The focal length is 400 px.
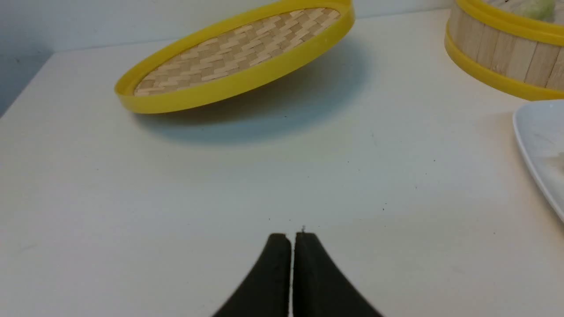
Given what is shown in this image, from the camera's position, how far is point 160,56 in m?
0.46

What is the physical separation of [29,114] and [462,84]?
46.9 cm

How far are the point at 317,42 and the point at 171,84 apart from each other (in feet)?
0.55

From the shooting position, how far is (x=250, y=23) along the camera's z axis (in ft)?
1.61

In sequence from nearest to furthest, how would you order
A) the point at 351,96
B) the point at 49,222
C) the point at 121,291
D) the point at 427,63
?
the point at 121,291 → the point at 49,222 → the point at 351,96 → the point at 427,63

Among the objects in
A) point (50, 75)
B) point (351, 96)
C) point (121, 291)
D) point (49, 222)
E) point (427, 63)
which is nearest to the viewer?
point (121, 291)

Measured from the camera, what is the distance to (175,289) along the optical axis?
261 millimetres

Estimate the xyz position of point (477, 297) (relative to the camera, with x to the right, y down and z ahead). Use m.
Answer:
(0.116, 0.080, 0.239)

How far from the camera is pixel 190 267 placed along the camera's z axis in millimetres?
273

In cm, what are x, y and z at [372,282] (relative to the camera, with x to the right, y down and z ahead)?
(5.6, 7.5, 25.2)

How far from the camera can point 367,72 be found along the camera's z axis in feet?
1.46

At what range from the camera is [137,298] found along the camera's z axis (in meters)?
0.26

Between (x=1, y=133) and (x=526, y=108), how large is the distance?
1.662 feet

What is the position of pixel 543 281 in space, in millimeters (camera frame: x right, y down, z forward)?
(158, 72, 243)

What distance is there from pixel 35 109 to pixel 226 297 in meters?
0.35

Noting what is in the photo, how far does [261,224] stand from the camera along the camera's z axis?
29.5cm

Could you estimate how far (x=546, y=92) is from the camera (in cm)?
36.7

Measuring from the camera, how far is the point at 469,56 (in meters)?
0.41

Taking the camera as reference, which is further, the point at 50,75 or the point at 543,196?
the point at 50,75

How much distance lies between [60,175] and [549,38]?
445 mm

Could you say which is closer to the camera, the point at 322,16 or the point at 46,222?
the point at 46,222

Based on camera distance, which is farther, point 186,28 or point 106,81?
point 186,28
